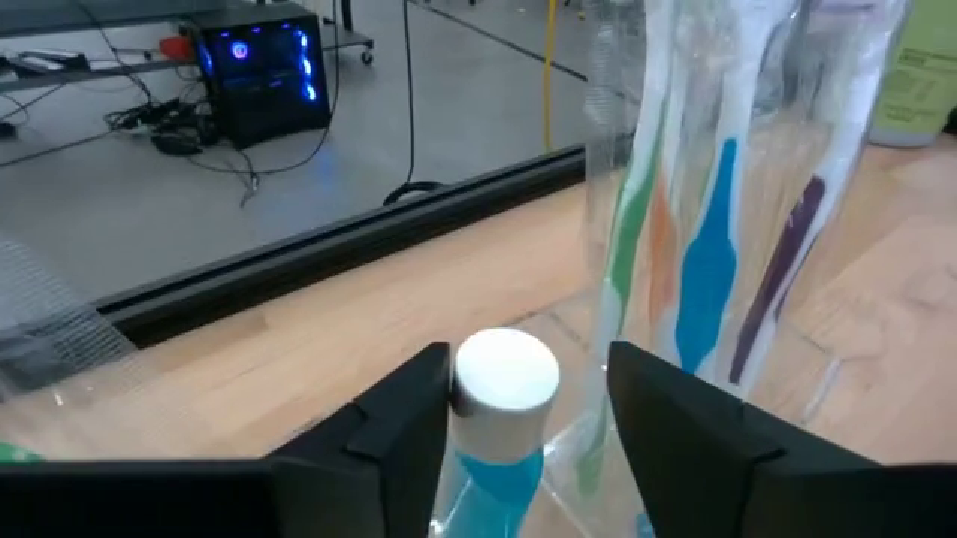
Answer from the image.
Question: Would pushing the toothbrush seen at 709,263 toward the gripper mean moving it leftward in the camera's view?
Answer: yes

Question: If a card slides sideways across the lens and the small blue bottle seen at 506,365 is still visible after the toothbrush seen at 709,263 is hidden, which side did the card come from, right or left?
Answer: right

